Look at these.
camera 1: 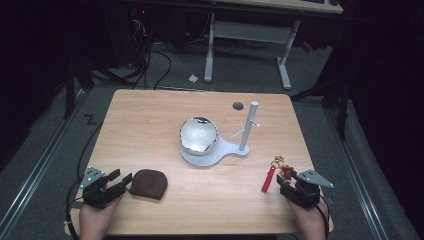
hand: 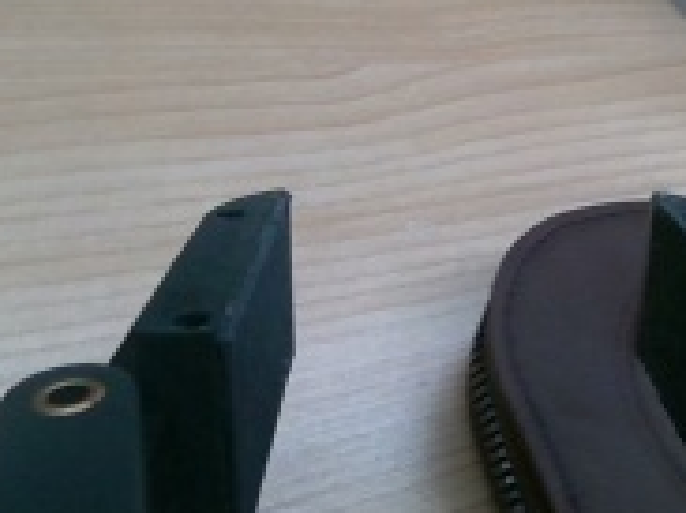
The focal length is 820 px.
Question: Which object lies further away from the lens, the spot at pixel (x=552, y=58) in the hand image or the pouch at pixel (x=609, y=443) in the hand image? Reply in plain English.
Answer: My answer is the spot at pixel (x=552, y=58) in the hand image.

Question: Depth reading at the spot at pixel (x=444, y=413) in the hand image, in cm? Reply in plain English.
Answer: About 15.7 cm from the camera.

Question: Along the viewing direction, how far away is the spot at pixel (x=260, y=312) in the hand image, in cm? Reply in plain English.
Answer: About 8.4 cm.

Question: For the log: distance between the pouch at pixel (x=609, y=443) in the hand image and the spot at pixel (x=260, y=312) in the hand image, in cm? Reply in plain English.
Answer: My estimate is 7.3 cm.

